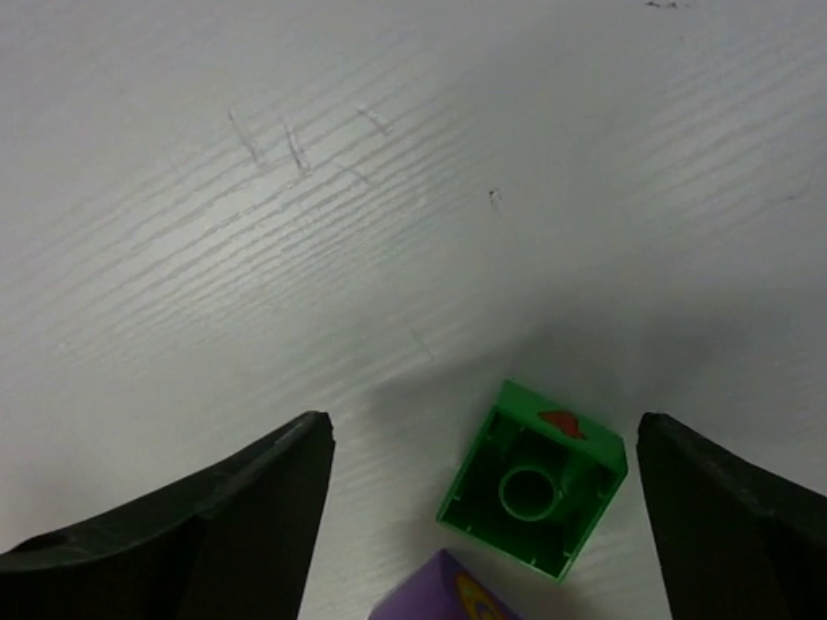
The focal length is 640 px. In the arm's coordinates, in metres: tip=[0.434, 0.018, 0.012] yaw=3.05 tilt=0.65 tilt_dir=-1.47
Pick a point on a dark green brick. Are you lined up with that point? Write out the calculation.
Dark green brick: at (533, 479)
Going straight down, the gripper lands at: (482, 427)
Gap right in the picture ≈ 0.013 m
Gap up in the picture ≈ -0.008 m
Picture right, in the arm's axes = (cos(yaw), sin(yaw)) = (cos(3.05), sin(3.05)) = (-0.996, 0.091)
Picture up, in the arm's axes = (-sin(yaw), cos(yaw)) = (-0.091, -0.996)
Move = gap right × picture right + gap up × picture up = 0.013 × (-0.996, 0.091) + (-0.008) × (-0.091, -0.996) = (-0.012, 0.009) m
New position = tip + move = (0.434, 0.018) + (-0.012, 0.009) = (0.422, 0.027) m
Distance to move = √((-0.012)² + 0.009²) = 0.015 m
Lined up (within 0.02 m)? 0.015 < 0.02, so yes
